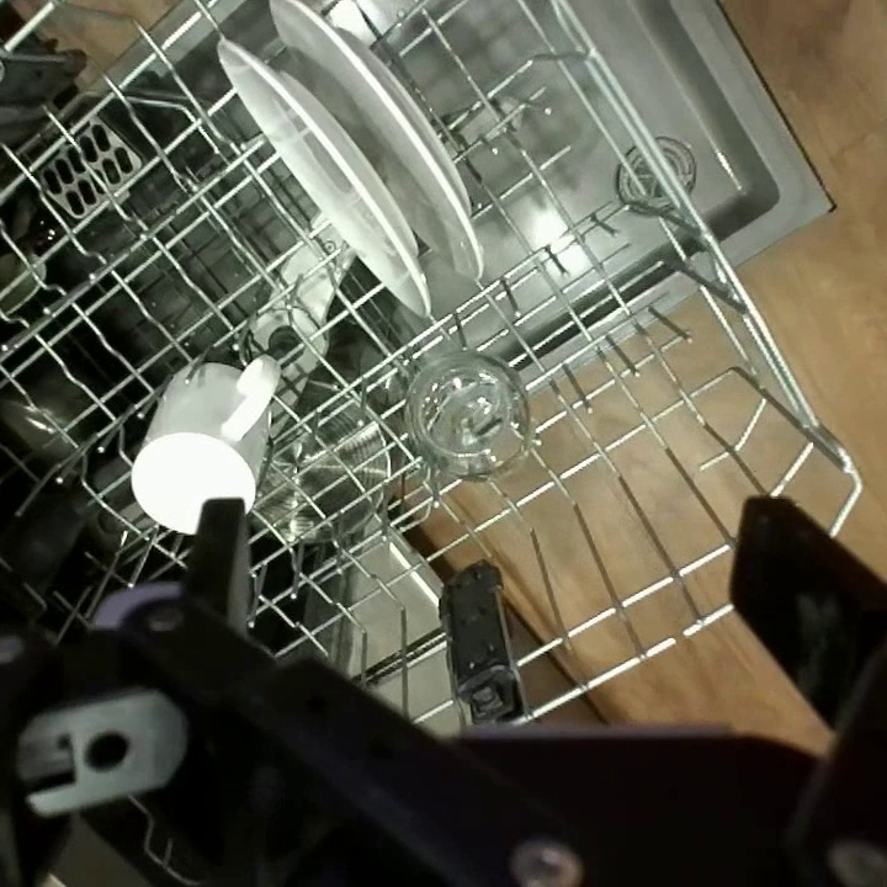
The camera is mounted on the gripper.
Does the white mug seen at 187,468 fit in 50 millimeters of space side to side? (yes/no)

no

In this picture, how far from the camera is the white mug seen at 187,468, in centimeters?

57.9 centimeters from the camera.

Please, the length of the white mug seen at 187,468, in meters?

I make the white mug seen at 187,468 about 0.122 meters.

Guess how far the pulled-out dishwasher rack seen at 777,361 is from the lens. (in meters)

0.508 meters.

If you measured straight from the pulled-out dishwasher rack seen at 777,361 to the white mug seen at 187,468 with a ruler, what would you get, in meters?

~0.356 meters

